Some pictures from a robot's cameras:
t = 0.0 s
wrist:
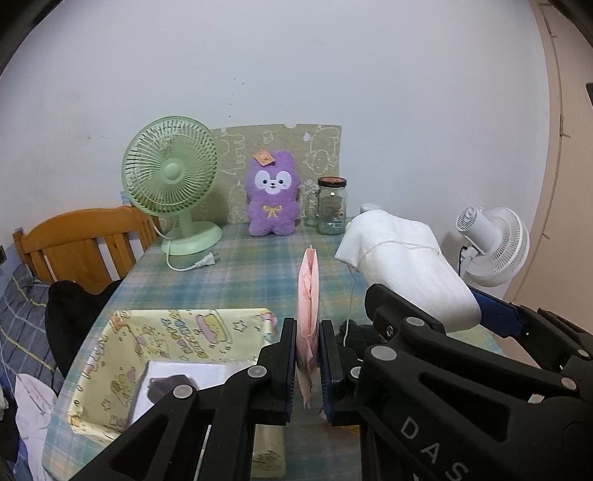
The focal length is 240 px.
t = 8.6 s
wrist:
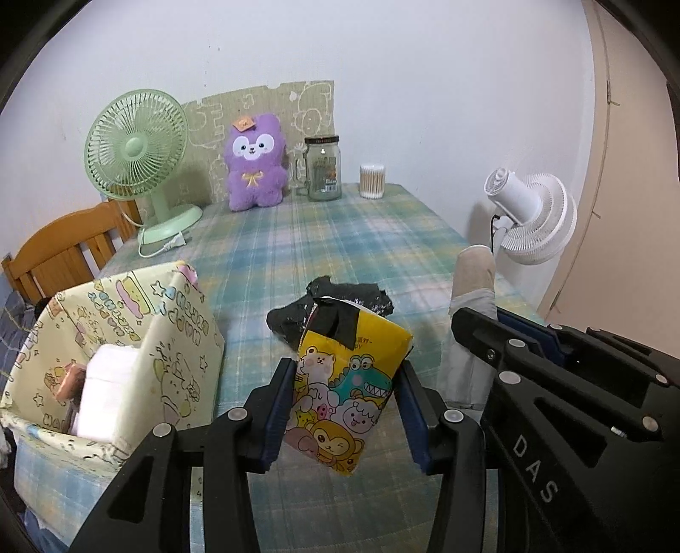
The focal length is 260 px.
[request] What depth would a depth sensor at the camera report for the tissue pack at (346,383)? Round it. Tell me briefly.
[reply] 10 cm, roughly.
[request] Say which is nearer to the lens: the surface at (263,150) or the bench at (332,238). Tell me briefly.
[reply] The bench at (332,238) is the nearer one.
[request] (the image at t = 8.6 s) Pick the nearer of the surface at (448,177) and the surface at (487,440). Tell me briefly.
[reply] It looks like the surface at (487,440) is nearer.
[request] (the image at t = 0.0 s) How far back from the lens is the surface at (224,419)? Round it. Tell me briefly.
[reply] That's 5 cm.
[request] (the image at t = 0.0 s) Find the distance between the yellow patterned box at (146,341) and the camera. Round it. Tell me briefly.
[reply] Close to 24 cm.
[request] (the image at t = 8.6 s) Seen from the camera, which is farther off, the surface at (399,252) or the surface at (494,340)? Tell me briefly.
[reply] It would be the surface at (399,252).
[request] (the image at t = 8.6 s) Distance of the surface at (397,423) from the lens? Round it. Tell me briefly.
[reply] Its depth is about 17 cm.
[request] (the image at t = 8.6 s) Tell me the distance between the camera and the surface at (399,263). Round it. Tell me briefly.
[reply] 33 cm from the camera.
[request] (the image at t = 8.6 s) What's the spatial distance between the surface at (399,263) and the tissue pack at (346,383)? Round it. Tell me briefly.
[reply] Looks like 25 cm.
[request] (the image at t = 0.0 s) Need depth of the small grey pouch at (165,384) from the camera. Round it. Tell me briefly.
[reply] The depth is 19 cm.
